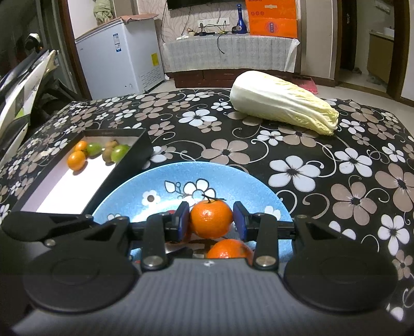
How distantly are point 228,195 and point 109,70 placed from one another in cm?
208.6

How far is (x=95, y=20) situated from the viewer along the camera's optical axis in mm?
1663

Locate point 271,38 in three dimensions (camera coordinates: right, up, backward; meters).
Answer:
(0.497, 0.980, -1.294)

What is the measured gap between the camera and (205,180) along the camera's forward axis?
0.22 m

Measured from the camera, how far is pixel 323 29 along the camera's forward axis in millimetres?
1336

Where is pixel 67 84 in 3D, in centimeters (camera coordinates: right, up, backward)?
(-175.3, 91.9, -174.2)

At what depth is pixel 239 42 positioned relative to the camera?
4.588ft

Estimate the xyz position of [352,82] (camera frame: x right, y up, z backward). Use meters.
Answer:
(1.765, 0.951, -1.763)

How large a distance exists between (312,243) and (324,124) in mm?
283

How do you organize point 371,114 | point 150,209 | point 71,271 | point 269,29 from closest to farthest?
point 71,271
point 150,209
point 371,114
point 269,29

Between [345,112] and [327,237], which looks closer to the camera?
[327,237]

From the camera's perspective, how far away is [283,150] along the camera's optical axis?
0.917 feet

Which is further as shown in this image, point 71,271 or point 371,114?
point 371,114

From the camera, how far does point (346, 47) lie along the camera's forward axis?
207.6cm

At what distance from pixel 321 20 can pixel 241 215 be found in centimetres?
212.4

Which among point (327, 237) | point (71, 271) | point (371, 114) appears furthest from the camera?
point (371, 114)

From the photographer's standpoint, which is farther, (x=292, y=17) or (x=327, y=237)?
(x=292, y=17)

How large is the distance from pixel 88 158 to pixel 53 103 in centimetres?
129.8

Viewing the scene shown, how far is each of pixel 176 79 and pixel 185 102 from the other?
1571 millimetres

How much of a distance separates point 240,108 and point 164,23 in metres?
2.14

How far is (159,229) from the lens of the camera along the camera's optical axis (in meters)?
0.08

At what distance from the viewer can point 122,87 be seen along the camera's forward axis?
179.2 centimetres

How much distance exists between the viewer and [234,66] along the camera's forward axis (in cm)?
157.0
